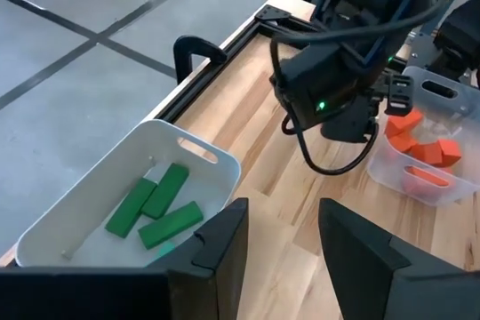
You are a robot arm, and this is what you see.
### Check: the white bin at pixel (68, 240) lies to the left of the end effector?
yep

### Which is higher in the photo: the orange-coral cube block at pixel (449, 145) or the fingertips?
the orange-coral cube block at pixel (449, 145)

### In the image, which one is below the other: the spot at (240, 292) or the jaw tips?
the spot at (240, 292)

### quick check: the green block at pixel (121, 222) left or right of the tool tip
left

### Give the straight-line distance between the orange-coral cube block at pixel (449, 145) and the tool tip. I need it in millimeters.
443 millimeters

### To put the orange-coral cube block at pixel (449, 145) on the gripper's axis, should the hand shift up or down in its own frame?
down

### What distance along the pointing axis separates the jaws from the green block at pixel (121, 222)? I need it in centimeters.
19.7 centimeters

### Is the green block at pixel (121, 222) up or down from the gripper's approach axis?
down

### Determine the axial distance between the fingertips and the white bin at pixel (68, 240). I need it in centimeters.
16.4 centimeters

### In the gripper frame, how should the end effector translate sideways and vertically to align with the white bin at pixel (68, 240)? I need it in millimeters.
221 millimeters to the left, 129 millimeters down

